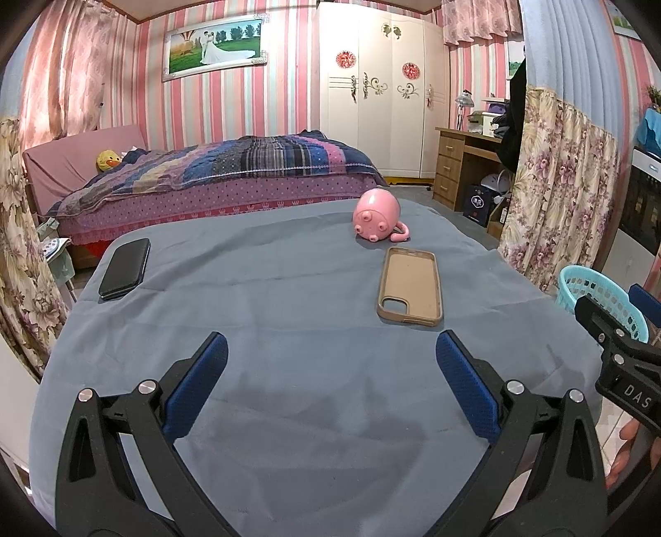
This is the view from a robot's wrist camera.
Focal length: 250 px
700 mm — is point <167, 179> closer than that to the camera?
No.
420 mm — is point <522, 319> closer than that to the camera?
Yes.
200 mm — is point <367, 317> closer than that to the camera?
No.
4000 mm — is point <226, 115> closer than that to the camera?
Yes.
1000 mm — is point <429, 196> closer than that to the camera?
No.
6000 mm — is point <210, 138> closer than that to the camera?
Yes.
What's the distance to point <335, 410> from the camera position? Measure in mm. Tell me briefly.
The camera is 179 mm from point <335, 410>.
